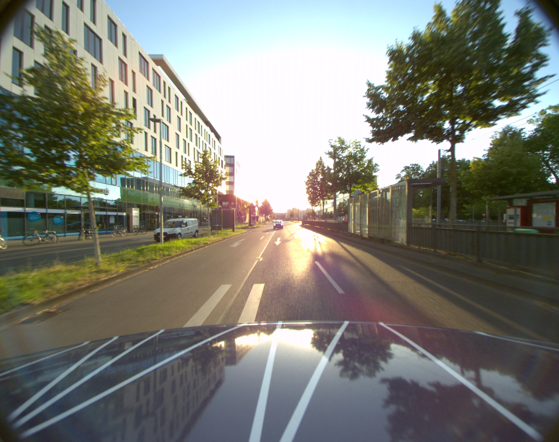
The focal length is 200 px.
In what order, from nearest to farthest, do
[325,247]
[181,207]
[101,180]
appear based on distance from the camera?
[101,180] → [325,247] → [181,207]

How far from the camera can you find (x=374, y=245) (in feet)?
34.0

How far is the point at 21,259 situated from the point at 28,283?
7.56 metres

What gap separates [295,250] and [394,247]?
15.0ft

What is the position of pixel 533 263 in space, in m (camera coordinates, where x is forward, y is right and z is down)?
(3.90, 5.03, 0.79)

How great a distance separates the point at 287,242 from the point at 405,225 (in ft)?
25.4

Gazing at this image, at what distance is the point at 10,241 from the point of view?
45.6 feet

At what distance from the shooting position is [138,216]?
25.3 m

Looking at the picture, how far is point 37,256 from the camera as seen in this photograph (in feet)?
32.7

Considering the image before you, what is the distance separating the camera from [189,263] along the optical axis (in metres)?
8.13

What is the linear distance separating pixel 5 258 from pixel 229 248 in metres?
10.4

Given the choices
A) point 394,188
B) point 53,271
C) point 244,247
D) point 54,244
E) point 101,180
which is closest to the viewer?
point 101,180

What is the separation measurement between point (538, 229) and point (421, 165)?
46.4 metres

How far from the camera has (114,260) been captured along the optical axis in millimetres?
7803

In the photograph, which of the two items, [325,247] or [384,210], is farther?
[325,247]

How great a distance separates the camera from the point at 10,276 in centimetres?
646

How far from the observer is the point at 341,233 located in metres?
16.3

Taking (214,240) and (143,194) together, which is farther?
(143,194)

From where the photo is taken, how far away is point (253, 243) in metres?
14.3

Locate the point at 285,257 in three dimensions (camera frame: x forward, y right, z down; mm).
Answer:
(8677, 222, 1499)

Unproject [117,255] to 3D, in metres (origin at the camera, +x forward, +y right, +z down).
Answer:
(9.90, -8.21, 1.63)

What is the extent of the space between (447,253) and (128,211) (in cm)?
3091

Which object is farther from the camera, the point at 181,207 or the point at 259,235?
the point at 181,207
